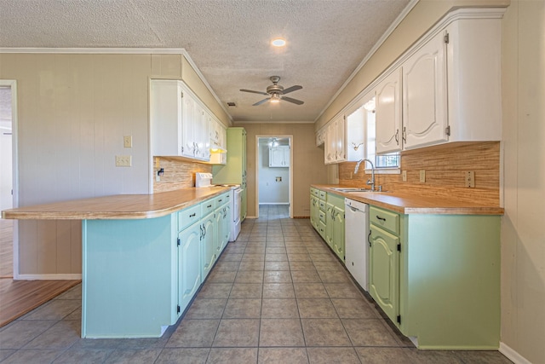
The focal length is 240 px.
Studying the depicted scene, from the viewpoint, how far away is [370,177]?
3410mm

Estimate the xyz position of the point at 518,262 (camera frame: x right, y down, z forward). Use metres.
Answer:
(1.39, 0.46, 1.35)

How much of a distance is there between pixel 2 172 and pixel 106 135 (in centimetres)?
585

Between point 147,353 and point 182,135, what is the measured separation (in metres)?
1.97

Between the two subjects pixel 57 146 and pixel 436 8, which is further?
pixel 57 146

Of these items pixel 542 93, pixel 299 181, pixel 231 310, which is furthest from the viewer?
pixel 299 181

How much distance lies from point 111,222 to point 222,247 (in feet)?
5.78

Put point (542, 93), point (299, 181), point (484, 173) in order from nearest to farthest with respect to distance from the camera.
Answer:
1. point (542, 93)
2. point (484, 173)
3. point (299, 181)

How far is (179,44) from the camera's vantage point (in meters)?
2.44

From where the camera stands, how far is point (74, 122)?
249 centimetres

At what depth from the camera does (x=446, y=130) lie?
154 cm

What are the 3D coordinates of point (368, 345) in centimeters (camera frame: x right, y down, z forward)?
(62, 105, 154)

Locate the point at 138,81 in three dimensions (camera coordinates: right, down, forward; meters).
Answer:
(-1.40, -1.05, 2.49)

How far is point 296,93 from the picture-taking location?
13.0ft

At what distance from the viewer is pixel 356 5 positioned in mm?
1878

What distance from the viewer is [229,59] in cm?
276

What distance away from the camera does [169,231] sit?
1.60 m

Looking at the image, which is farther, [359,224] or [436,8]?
[359,224]

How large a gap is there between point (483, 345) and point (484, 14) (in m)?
2.02

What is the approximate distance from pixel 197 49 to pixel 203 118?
104 centimetres

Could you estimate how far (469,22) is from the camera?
4.78 feet

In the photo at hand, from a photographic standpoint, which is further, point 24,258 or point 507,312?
point 24,258

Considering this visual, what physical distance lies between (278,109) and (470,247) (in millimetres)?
4066
